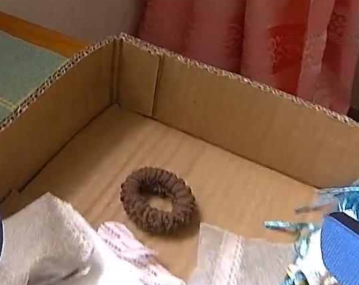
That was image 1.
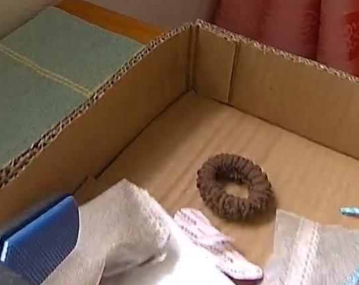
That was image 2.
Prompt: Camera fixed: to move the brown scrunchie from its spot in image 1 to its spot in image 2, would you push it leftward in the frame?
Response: no

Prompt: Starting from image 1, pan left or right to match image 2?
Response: left

